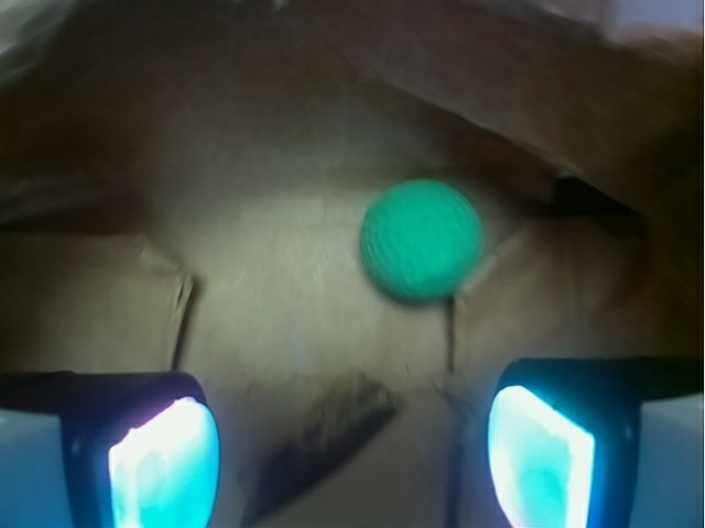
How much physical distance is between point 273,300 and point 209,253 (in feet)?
0.100

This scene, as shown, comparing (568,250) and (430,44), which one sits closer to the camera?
(430,44)

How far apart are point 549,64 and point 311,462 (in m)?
0.128

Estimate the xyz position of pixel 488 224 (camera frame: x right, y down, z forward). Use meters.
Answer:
(0.059, -0.017, 0.139)

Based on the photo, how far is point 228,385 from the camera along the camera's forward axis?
133 mm

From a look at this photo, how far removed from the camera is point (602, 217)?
12.7 centimetres

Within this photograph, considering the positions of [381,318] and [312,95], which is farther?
[381,318]

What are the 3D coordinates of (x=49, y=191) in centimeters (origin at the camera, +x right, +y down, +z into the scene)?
(-10.6, -2.9, 12.7)

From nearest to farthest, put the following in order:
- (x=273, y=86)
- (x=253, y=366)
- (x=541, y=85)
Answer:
(x=541, y=85) → (x=273, y=86) → (x=253, y=366)

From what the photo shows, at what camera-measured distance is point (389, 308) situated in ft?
0.456

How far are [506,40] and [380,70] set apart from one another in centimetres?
3.7

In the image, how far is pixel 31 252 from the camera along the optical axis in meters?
0.130

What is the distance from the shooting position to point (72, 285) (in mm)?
131

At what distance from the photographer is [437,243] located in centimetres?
10.5

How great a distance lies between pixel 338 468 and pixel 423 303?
0.067m

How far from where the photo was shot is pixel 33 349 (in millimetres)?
129

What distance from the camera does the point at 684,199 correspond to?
76 millimetres

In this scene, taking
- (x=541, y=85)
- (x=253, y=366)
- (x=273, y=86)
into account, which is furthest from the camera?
(x=253, y=366)

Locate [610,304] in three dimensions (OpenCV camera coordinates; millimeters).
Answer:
(103, 13, 129)

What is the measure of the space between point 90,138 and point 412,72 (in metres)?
0.103

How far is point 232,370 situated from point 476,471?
98 millimetres

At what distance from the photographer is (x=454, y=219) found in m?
0.106
